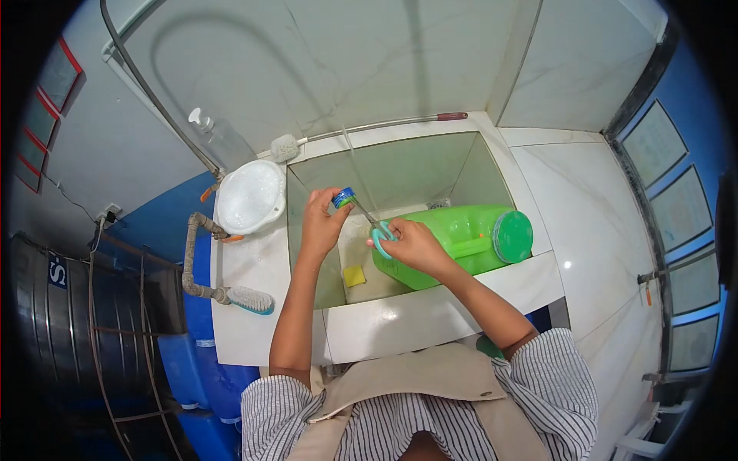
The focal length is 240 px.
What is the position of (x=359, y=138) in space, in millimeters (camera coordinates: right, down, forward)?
(-40, -264, 645)

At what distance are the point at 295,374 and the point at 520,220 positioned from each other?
55.4 centimetres

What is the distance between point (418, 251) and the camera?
33.6cm

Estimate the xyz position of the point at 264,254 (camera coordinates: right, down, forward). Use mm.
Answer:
(-271, 61, 543)

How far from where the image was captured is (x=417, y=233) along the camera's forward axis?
0.348 meters

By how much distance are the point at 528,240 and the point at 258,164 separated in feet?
2.276

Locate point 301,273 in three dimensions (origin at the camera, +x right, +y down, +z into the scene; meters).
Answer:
(-0.109, 0.066, 0.345)

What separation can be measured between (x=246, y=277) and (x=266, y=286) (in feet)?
0.207

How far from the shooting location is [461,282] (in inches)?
12.72

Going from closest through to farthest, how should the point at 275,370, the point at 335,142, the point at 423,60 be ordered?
the point at 275,370 < the point at 423,60 < the point at 335,142

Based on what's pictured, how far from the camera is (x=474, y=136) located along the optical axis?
2.126 feet

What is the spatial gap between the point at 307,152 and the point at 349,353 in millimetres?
534

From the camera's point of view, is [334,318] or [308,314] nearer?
[308,314]

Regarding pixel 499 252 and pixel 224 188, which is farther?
pixel 224 188

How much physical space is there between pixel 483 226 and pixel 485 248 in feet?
0.211

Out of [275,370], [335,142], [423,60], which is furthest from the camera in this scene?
[335,142]

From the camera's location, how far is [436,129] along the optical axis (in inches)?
24.44

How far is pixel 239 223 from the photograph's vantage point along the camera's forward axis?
50.3cm

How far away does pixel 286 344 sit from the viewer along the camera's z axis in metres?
0.330

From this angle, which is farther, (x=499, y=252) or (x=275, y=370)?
(x=499, y=252)

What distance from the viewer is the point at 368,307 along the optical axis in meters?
0.487

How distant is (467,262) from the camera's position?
0.517m

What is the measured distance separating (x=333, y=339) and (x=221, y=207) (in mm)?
420
